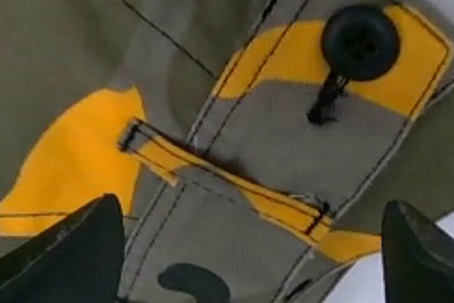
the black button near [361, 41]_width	0.018 m
